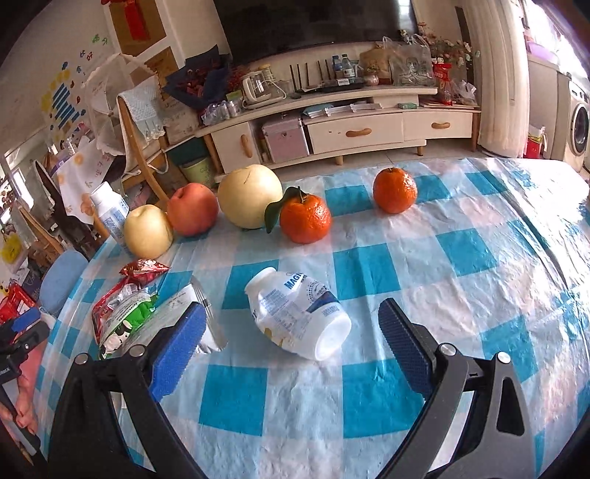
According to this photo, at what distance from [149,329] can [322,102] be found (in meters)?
1.295

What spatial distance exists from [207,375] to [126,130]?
1.336 meters

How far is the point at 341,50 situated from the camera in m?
1.016

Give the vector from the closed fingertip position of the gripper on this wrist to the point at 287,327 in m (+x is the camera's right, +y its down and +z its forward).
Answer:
(-0.004, 0.027, 0.027)

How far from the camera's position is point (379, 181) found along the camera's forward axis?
23.0 centimetres

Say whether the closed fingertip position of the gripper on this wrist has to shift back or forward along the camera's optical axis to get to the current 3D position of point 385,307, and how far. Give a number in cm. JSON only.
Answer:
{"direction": "back", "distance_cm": 2.8}

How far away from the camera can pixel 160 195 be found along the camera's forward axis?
1217 mm

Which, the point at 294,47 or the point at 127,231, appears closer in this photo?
the point at 127,231

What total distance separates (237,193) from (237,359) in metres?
0.171

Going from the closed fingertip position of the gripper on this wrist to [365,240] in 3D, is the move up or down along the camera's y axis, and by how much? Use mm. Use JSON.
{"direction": "up", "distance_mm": 37}

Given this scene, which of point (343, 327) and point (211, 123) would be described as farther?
point (211, 123)

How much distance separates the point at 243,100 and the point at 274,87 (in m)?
0.198

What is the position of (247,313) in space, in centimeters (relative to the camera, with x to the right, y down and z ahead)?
(-4.0, 6.6, 19.6)

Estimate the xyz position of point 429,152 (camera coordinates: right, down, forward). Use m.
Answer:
(0.863, -0.553, 1.150)

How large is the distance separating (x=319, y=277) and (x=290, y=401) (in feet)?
0.371

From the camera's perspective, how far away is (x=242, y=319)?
19.3 cm

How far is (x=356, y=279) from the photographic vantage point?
192 millimetres

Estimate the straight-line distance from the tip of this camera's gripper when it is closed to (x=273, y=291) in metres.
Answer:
0.053

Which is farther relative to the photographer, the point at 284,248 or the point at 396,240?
the point at 284,248

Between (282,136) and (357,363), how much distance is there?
1.187 meters

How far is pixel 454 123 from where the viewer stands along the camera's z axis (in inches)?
38.64

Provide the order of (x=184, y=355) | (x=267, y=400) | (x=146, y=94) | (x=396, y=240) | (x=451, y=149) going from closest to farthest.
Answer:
(x=184, y=355)
(x=267, y=400)
(x=396, y=240)
(x=146, y=94)
(x=451, y=149)

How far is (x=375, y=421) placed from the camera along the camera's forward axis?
0.342 ft

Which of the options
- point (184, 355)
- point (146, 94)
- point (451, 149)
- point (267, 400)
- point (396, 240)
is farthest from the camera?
point (451, 149)

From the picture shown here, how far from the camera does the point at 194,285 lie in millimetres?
221

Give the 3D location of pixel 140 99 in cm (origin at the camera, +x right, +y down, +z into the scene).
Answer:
(-88.2, -82.6, 90.6)

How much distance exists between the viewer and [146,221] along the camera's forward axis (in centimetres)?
26.3
